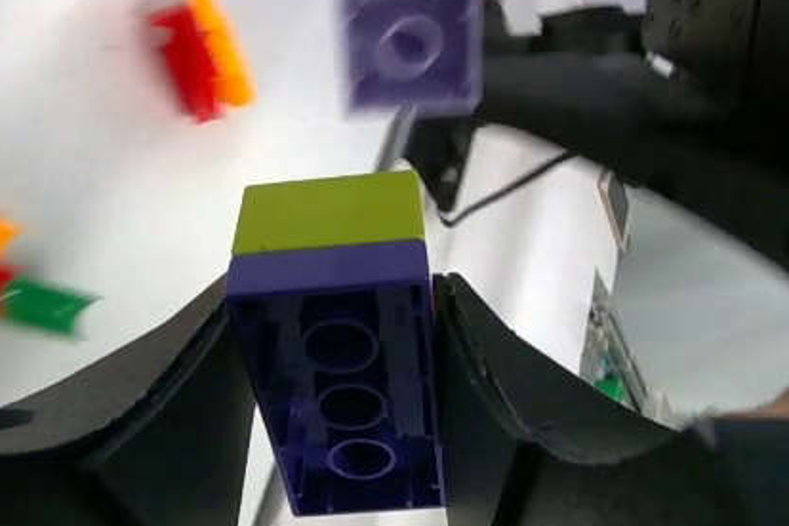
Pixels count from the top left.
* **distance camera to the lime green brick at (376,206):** 13 cm
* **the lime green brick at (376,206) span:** 3 cm
